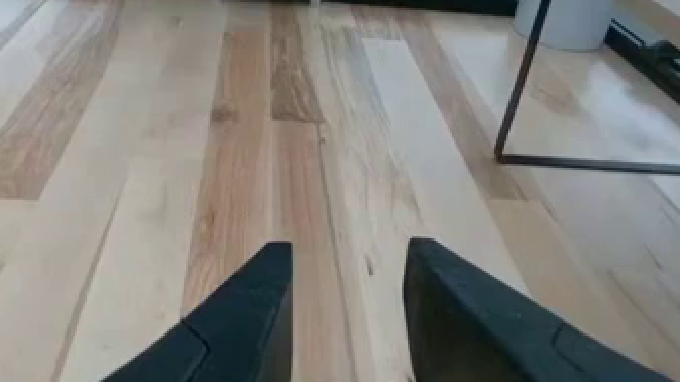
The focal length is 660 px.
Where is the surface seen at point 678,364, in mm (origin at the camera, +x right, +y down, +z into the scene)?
(158, 81, 322)

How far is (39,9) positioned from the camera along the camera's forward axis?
23.78 inches

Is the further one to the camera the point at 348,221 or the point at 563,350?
the point at 348,221

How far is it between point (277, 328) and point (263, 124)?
15.48 inches

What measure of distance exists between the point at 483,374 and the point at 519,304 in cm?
1.2

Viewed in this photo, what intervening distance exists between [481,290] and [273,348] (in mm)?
28

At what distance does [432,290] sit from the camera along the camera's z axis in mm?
89

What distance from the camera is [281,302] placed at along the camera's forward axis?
83mm

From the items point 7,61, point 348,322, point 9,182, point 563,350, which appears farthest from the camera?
point 7,61

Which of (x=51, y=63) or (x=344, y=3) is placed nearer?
(x=51, y=63)

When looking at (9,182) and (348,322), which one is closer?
(348,322)

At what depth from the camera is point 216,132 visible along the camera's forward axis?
445 mm

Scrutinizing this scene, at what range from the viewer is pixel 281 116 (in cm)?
47.8

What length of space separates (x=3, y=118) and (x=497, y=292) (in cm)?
42.1

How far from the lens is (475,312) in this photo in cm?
7.9

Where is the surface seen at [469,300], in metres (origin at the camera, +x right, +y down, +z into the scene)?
(0.016, 0.013, 0.082)

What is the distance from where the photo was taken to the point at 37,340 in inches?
10.81

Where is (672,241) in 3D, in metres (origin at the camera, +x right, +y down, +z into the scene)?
(0.198, 0.030, 0.409)

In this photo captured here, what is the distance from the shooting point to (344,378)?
11.17 inches

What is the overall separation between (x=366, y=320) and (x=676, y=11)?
0.640 ft

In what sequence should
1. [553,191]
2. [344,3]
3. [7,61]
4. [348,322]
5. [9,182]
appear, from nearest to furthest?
1. [348,322]
2. [9,182]
3. [553,191]
4. [7,61]
5. [344,3]

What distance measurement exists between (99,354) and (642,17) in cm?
28.9

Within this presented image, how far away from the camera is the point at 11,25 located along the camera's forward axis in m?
0.561
